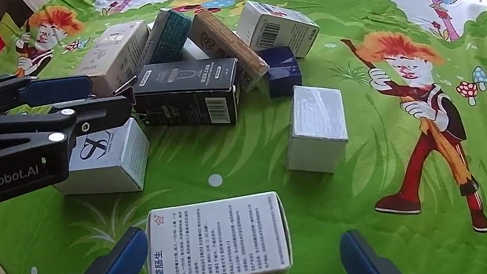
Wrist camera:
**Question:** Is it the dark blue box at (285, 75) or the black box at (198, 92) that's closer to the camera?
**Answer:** It's the black box.

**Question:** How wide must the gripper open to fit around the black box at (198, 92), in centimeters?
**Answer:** I'd say 5.1 cm.

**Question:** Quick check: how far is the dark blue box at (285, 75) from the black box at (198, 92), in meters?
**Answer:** It's about 0.075 m.

